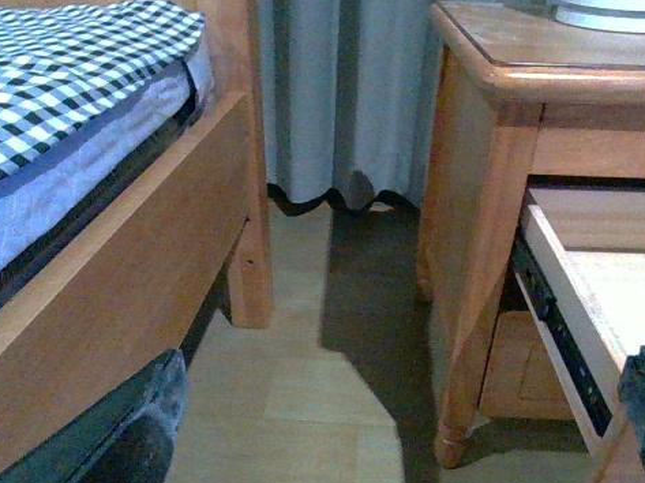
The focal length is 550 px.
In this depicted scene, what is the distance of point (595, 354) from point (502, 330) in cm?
24.3

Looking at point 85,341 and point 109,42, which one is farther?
point 109,42

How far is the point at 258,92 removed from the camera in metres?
0.716

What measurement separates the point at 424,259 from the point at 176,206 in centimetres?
50.3

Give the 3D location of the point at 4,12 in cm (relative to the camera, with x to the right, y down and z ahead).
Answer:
(-31.1, -22.4, 55.4)

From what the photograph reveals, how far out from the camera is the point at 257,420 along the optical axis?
712 millimetres

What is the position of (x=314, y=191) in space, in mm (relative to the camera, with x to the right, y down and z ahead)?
(-16, -103, 1147)

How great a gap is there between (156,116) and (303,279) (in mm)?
570

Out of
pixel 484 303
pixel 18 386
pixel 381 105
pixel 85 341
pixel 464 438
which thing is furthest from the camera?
pixel 381 105

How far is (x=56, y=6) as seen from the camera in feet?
2.169

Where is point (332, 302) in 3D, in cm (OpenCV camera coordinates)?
(1.7, 10.6, 95.0)

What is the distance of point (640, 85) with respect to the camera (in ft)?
1.273

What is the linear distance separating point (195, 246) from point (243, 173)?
6.71 inches

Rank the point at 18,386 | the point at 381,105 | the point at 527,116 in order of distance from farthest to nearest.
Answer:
the point at 381,105 > the point at 527,116 > the point at 18,386

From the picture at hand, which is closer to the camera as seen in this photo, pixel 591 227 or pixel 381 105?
pixel 591 227

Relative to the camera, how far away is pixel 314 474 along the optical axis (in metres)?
0.641

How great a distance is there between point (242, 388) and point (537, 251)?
501 mm

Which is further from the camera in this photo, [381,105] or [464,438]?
[381,105]

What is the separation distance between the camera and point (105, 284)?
0.362 meters

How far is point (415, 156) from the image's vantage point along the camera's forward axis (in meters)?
1.129

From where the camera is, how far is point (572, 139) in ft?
1.374

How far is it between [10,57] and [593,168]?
448 millimetres

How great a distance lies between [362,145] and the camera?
1.096m
